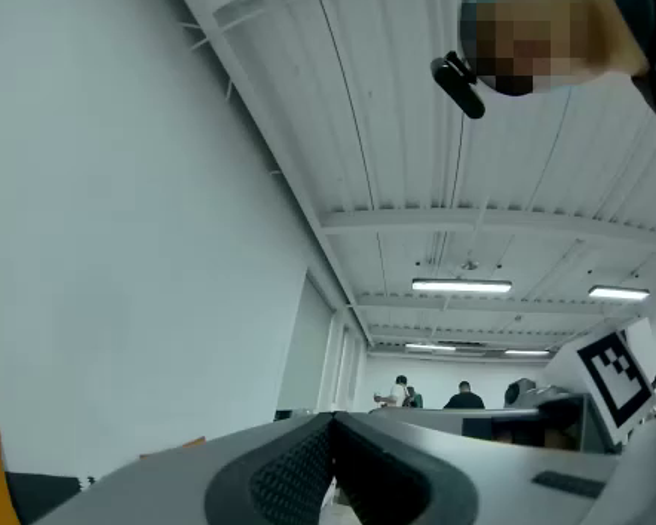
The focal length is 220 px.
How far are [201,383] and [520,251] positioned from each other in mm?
3204

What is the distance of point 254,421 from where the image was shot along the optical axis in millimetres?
1328

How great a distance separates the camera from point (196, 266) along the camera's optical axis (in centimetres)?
108.0

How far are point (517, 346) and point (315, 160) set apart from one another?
5598mm

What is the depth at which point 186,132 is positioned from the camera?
3.344 ft

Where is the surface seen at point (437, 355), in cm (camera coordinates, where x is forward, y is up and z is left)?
(465.5, -212.1, -259.2)

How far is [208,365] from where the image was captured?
3.485 feet

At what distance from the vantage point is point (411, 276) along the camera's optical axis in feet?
9.988

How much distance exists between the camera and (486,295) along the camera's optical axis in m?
3.073

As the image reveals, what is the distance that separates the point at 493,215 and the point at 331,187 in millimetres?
1480

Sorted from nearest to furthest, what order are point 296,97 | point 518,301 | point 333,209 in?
point 296,97 < point 333,209 < point 518,301

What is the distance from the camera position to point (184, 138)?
101.3 cm

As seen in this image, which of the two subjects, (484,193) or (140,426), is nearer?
(140,426)

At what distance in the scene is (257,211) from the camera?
1622mm

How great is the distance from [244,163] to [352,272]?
7.040 ft

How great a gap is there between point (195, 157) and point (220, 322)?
36.55 inches

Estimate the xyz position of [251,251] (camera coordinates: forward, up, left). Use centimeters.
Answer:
(153.1, 8.6, 53.0)

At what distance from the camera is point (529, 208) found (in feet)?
5.502

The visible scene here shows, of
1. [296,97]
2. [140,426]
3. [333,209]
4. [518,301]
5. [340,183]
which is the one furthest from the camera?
[518,301]

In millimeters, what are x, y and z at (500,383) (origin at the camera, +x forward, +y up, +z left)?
(3969, -2681, -4098)

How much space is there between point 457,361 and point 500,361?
3.657 feet

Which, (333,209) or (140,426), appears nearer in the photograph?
(140,426)
